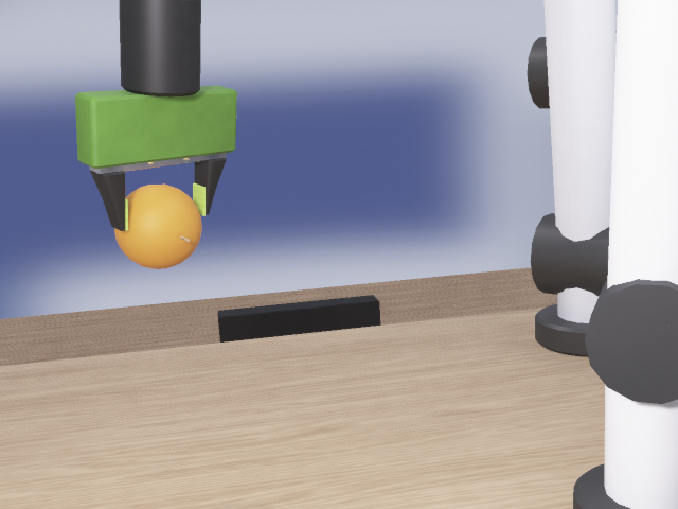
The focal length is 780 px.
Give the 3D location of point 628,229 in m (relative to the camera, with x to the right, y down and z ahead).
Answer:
(0.187, -0.016, 0.498)

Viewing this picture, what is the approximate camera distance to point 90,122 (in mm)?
594

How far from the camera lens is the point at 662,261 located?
1.605 feet

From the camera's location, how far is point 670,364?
48.7 cm

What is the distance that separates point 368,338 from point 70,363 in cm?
39.3

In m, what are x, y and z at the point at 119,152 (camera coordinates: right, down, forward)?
(-0.170, -0.079, 0.614)

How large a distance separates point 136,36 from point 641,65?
365mm

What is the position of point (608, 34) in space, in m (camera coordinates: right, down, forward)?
(0.302, -0.246, 0.867)

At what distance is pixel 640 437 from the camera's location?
0.52m

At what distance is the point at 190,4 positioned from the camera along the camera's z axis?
0.60 m

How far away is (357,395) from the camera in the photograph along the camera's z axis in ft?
2.84

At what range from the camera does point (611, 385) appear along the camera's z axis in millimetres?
505

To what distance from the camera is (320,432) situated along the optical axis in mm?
774

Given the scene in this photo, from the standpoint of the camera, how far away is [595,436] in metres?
0.72
